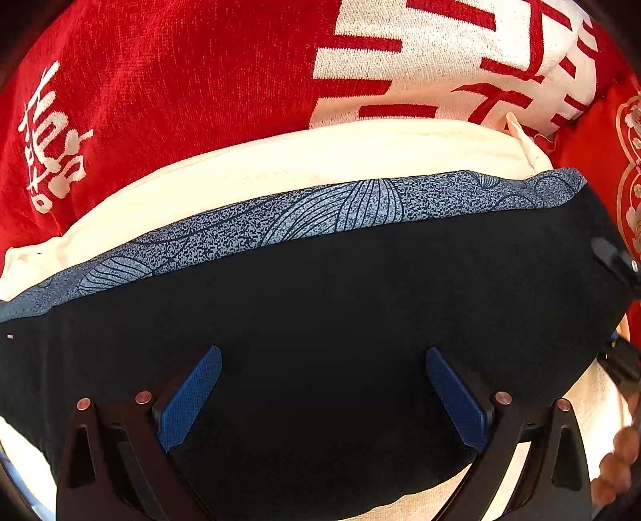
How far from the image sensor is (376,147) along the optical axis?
0.538 ft

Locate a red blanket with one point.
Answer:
(180,80)

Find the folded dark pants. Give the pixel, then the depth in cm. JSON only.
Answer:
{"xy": [321, 321], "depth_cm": 11.6}

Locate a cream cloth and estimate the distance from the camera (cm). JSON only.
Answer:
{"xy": [305, 168], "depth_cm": 15.8}

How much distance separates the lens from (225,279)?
127mm

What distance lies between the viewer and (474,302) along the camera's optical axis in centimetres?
11.9

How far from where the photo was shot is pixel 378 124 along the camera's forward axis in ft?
0.560

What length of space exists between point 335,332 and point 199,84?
0.173m

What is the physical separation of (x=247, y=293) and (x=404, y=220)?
0.318 feet

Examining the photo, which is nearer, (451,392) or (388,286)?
(451,392)

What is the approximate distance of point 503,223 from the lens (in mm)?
139

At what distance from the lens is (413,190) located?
0.140 metres

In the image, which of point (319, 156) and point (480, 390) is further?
point (319, 156)

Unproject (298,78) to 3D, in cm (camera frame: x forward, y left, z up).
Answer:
(12.7, 1.6, 12.8)

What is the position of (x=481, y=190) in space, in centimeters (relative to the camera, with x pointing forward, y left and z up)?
(14.2, -11.3, 5.8)

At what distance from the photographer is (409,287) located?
12.2cm

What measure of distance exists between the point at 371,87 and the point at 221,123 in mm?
112

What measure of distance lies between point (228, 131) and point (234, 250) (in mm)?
99

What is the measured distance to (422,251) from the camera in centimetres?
13.1
